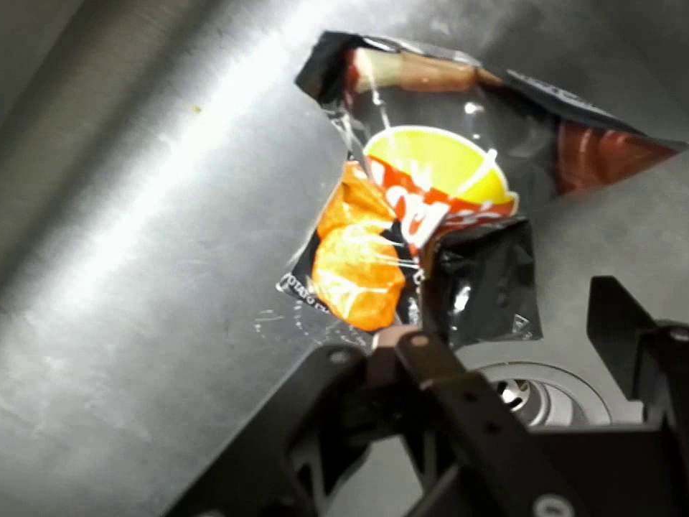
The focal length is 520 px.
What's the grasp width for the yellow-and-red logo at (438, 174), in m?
0.035 m
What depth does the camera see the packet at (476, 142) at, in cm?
15.4 cm
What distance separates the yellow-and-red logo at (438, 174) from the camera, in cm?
15.5 cm
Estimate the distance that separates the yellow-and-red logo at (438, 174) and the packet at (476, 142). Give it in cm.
1.5 cm
